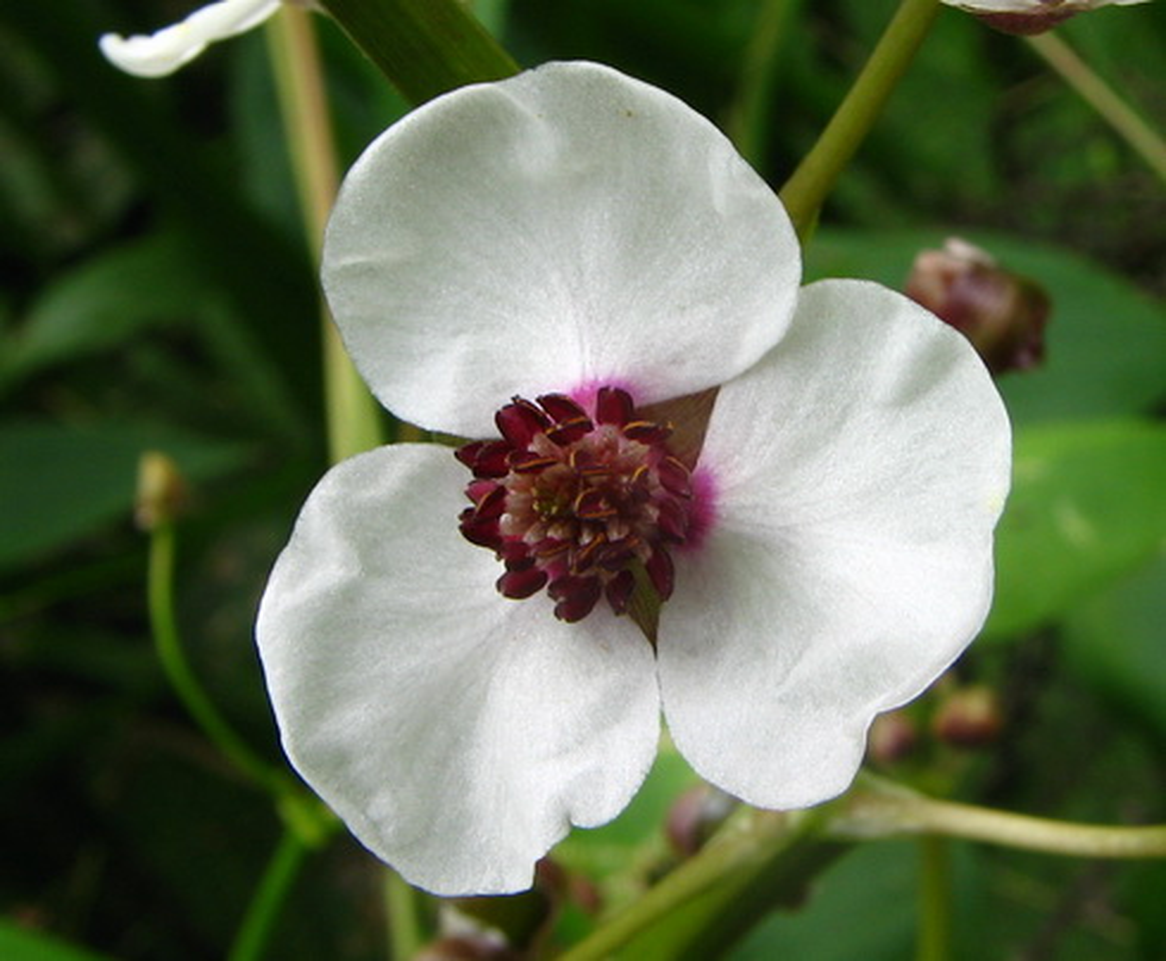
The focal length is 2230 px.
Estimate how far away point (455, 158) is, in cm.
5.7
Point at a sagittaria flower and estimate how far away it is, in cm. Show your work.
Location: (615, 486)
Edges: (522, 886), (693, 115)
Apparent size = √((693 − 522)² + (886 − 115)²) = 790 px
Real size ≈ 2.1 cm
Distance from the camera = focal length × real size ÷ apparent size = 2230 × 2.1 ÷ 790 = 5.9 cm
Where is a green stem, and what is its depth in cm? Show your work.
Location: (184, 669)
Edges: (151, 531), (274, 793)
Apparent size = √((274 − 151)² + (793 − 531)²) = 289 px
Real size ≈ 1.2 cm
Distance from the camera = focal length × real size ÷ apparent size = 2230 × 1.2 ÷ 289 = 9.3 cm
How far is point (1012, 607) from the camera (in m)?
0.088
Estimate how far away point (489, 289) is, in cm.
5.9
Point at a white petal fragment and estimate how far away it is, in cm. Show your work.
Location: (831, 543)
Edges: (746, 800), (912, 305)
Apparent size = √((912 − 746)² + (800 − 305)²) = 522 px
Real size ≈ 1.4 cm
Distance from the camera = focal length × real size ÷ apparent size = 2230 × 1.4 ÷ 522 = 6.0 cm
